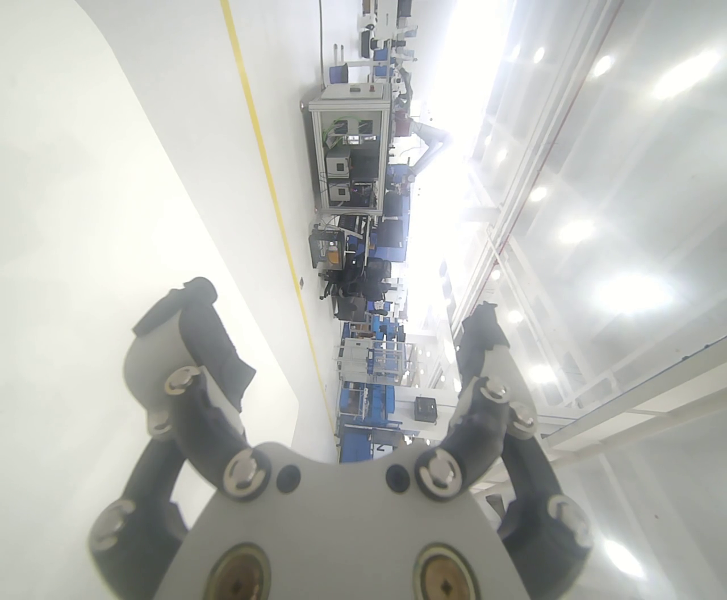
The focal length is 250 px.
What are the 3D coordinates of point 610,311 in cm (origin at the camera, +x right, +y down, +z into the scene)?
(379.8, 20.0, 369.5)

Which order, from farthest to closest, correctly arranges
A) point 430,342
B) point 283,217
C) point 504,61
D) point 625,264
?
1. point 430,342
2. point 504,61
3. point 625,264
4. point 283,217

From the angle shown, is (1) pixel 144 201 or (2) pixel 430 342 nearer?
(1) pixel 144 201

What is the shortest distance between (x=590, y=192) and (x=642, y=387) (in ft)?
9.40

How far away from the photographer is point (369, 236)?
3.31 metres

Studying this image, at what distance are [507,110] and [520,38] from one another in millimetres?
1006

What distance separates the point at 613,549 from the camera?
11.036 feet

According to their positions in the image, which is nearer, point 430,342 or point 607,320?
point 607,320

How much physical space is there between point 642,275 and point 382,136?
3.77 m

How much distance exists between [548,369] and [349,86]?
5545mm

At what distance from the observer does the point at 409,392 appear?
6.04 metres

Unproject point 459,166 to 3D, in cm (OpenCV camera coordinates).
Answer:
(233.0, -277.3, 536.4)

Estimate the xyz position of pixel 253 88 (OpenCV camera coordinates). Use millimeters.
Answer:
(-619, -1340, 1623)

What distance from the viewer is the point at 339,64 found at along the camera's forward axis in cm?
340.8

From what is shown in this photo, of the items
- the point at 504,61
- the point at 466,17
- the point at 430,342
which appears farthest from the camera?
the point at 430,342

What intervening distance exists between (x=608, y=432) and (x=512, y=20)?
6.76 m

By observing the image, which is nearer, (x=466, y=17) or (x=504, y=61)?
(x=466, y=17)

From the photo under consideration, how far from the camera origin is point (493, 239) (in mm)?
5700

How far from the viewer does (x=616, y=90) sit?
3.57 m

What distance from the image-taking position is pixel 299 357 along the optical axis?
2885mm

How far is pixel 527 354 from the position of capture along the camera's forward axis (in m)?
5.13

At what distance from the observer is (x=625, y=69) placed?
3.45 metres

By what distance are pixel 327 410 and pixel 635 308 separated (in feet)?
15.70
